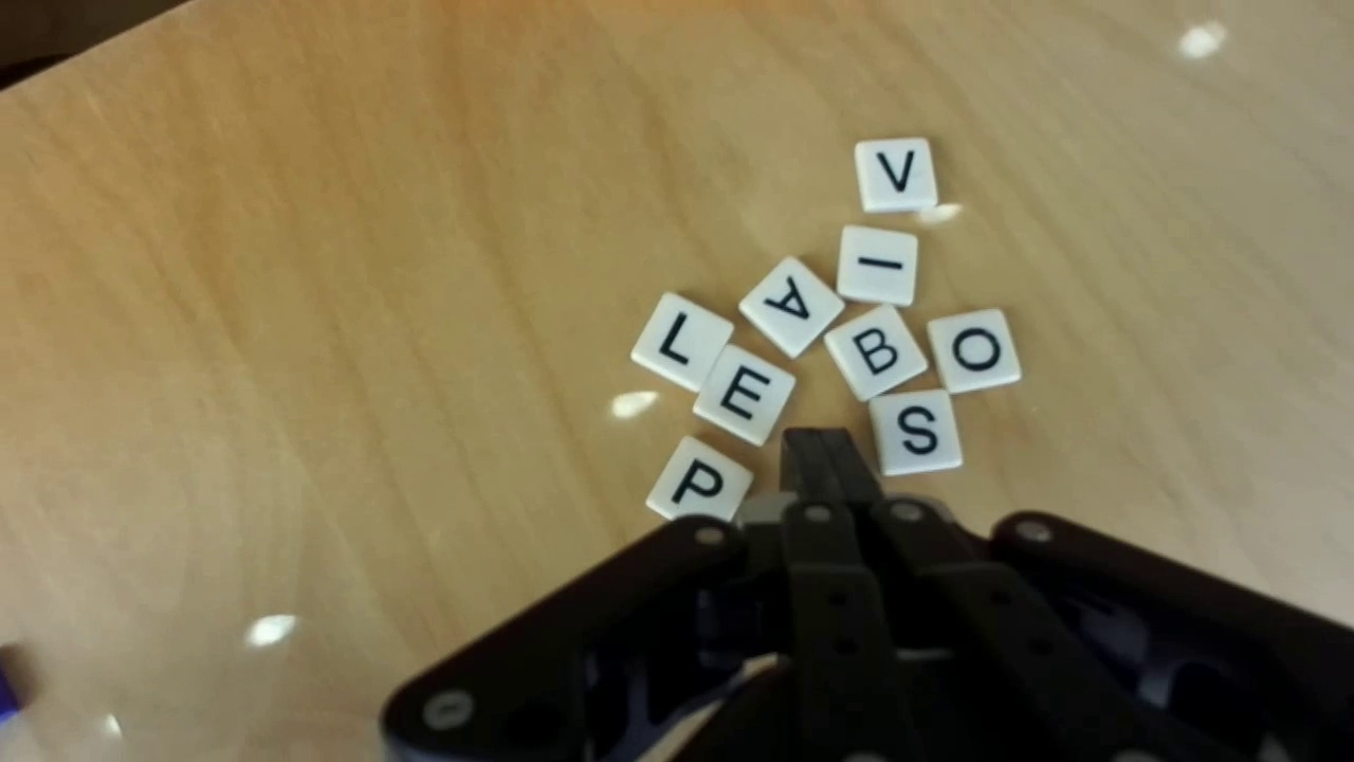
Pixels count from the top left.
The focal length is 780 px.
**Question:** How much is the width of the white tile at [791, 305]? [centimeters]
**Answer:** 1.9

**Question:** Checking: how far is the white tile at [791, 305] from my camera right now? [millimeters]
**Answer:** 185

